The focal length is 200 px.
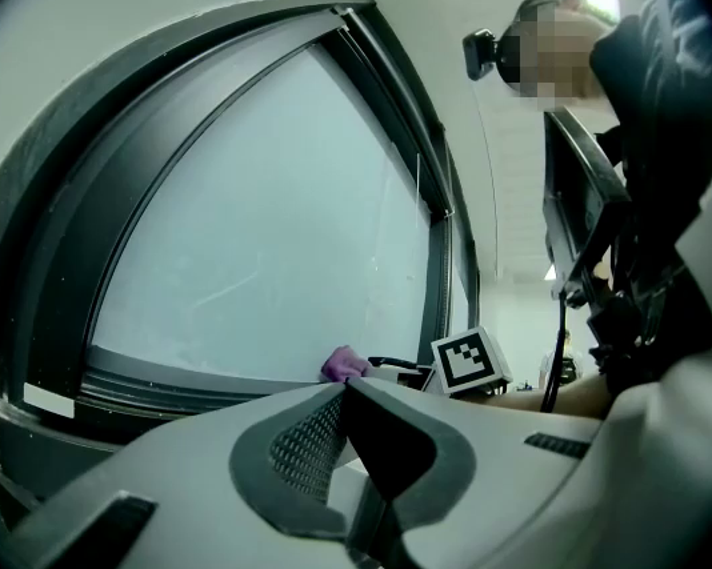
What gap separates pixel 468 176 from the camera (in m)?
1.729

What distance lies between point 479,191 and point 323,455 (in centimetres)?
248.7

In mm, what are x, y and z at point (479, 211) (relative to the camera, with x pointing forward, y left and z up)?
(2134, -1473, 870)

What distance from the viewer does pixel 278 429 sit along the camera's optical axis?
58 mm

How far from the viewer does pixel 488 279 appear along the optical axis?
121.91 inches

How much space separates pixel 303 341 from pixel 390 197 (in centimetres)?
46.4

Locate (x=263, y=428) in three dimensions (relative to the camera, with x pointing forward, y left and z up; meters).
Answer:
(0.058, 0.032, -0.052)

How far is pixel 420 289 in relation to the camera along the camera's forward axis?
2.373 feet

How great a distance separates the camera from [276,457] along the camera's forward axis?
0.170 feet

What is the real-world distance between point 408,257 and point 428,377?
45.1 centimetres

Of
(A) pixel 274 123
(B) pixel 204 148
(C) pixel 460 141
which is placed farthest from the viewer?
(C) pixel 460 141

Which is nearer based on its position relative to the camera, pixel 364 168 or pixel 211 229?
pixel 211 229

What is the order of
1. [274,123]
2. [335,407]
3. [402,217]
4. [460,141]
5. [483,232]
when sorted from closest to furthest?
[335,407]
[274,123]
[402,217]
[460,141]
[483,232]

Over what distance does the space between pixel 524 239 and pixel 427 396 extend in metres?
3.351

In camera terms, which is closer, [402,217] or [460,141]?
[402,217]

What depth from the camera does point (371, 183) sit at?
471mm

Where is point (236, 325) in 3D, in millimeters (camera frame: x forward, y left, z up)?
(206, 137, -48)

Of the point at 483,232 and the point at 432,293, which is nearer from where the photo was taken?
the point at 432,293

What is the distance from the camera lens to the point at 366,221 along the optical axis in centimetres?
44.3

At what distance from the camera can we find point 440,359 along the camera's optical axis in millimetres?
210

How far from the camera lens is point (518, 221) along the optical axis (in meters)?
2.159

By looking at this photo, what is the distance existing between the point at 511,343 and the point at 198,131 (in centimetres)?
368.6

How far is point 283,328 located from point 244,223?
146 millimetres
